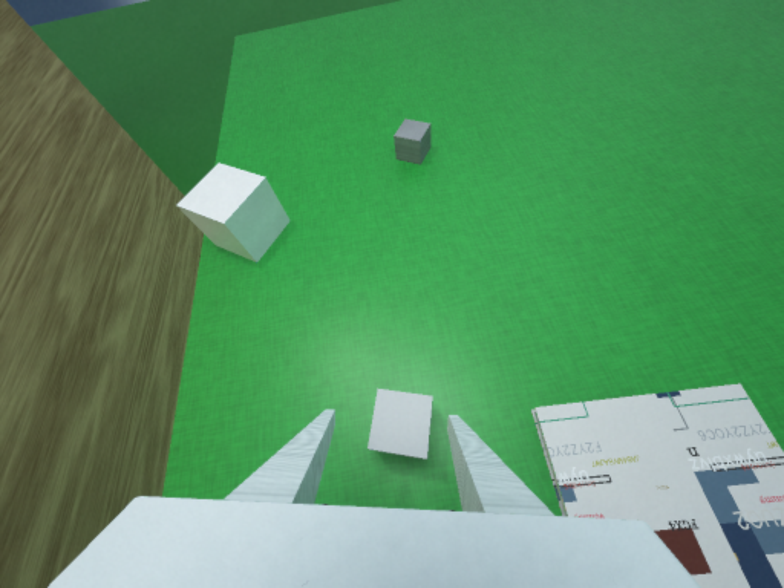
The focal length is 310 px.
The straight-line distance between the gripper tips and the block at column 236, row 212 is 0.230 meters.
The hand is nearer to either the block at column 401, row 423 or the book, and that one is the block.
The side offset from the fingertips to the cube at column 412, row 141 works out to 0.018 meters to the right.
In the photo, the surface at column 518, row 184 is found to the right of the gripper.
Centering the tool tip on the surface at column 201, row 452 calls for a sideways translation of 0.148 meters to the left.
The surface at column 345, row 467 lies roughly 0.101 meters from the fingertips.
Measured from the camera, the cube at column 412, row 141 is 0.345 meters away.
